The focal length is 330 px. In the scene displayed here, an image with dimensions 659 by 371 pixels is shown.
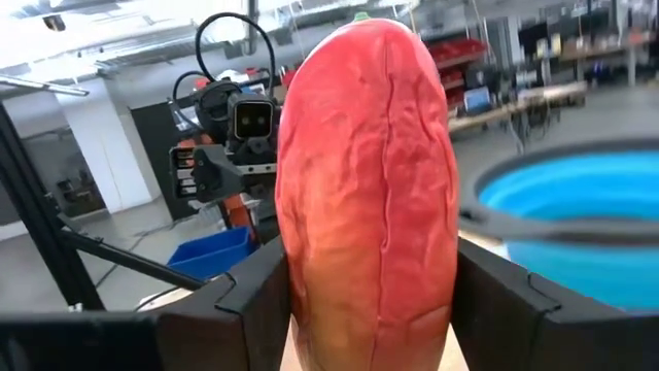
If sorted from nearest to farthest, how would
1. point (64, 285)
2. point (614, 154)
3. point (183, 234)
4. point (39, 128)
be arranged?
point (614, 154), point (64, 285), point (183, 234), point (39, 128)

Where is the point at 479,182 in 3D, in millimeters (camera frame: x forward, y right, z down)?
(310, 139, -4)

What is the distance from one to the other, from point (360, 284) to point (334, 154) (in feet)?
0.10

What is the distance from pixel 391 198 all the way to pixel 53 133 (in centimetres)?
595.5

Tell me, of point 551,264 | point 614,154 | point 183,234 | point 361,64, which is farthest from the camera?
point 183,234

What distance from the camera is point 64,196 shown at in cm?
472.3

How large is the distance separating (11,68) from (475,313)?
234.90 inches

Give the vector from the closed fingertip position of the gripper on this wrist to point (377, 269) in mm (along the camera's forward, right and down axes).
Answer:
(-30, 0, 1)

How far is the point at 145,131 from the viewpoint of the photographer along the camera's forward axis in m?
3.76

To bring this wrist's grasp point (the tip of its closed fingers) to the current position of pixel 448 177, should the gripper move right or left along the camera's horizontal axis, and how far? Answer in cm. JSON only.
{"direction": "right", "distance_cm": 1.8}

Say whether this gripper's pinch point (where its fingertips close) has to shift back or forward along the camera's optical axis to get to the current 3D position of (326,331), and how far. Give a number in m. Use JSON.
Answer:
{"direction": "back", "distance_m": 0.026}

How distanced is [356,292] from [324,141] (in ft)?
0.12

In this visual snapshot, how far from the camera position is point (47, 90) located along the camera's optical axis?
441.5 centimetres

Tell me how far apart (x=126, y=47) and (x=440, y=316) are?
214.30 inches

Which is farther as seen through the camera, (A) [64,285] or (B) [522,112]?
(B) [522,112]

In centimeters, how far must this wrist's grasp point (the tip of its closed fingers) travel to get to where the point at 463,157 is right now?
442.7

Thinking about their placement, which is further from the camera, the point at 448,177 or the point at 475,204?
the point at 475,204

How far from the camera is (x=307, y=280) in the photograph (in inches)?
3.30

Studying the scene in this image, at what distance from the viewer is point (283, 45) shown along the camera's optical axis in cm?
491.6

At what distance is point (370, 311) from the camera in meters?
0.08

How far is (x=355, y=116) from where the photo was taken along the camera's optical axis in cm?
7.5

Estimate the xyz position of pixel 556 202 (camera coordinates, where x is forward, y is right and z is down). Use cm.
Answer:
(32.9, 22.6, 1.6)

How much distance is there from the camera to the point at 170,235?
148.99 inches

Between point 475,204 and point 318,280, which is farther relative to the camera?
point 475,204

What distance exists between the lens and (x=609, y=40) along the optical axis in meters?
5.22

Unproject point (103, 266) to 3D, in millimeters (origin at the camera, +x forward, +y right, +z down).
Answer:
(3460, -2405, 839)

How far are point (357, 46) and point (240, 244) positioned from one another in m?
2.29
